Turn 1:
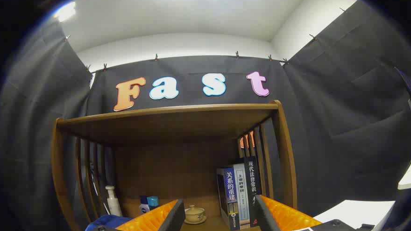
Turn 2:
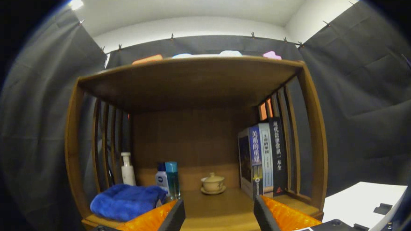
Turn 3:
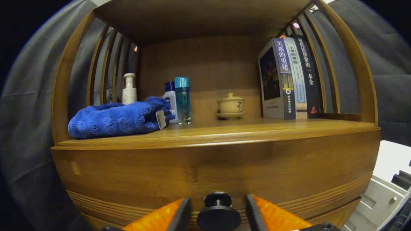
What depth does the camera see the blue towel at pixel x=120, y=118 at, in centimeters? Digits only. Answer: 19.0
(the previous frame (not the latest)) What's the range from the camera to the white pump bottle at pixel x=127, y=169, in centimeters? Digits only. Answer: 43.9
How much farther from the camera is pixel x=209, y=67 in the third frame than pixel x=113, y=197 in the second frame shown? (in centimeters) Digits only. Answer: 23.5
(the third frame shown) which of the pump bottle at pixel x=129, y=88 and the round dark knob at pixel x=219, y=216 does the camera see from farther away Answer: pump bottle
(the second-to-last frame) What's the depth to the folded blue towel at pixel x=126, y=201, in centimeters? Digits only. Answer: 26.8
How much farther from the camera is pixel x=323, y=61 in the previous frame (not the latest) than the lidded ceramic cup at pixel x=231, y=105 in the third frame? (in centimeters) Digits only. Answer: 64.6
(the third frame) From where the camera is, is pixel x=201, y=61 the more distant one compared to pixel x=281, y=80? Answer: yep
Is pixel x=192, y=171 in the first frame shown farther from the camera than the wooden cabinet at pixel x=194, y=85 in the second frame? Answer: yep
